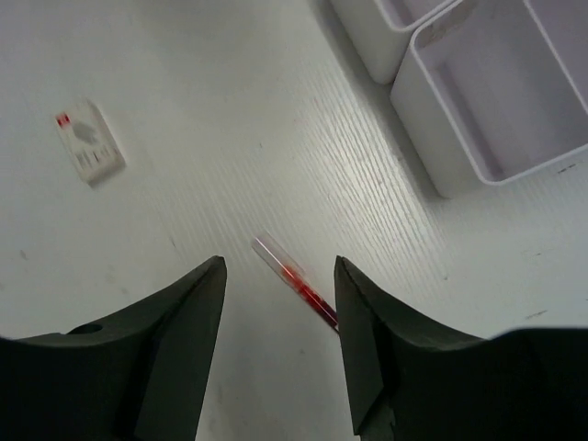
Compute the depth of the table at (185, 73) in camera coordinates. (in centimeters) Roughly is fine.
27 cm
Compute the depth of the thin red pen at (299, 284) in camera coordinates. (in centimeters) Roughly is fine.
26 cm
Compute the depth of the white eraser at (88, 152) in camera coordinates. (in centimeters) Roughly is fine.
26 cm
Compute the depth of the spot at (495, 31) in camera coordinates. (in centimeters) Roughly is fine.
19 cm
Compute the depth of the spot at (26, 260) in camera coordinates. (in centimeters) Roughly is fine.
28 cm
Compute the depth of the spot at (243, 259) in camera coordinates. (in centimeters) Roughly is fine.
26 cm
